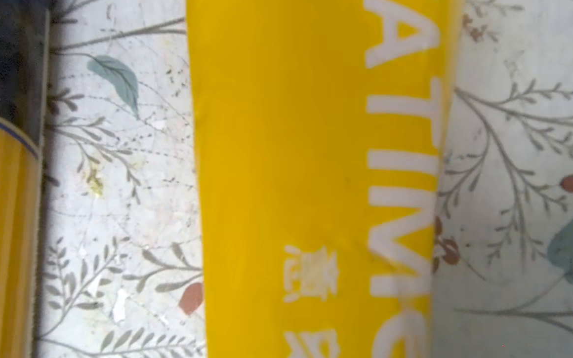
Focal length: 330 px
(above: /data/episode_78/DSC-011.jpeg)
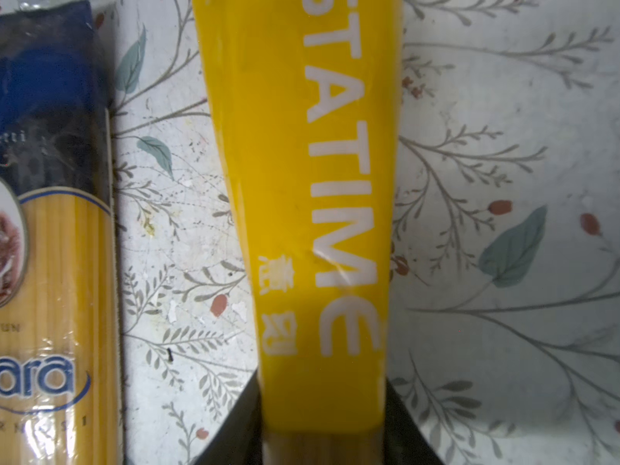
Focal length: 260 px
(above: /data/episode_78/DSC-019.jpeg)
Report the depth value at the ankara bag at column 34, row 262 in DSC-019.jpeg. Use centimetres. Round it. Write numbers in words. Twelve centimetres.
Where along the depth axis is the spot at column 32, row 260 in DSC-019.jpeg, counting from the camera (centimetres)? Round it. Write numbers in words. Twelve centimetres.
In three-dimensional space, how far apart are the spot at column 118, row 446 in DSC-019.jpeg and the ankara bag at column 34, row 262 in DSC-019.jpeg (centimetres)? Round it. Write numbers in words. Nine centimetres.
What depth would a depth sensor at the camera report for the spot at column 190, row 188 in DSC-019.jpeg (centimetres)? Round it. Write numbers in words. Thirteen centimetres.
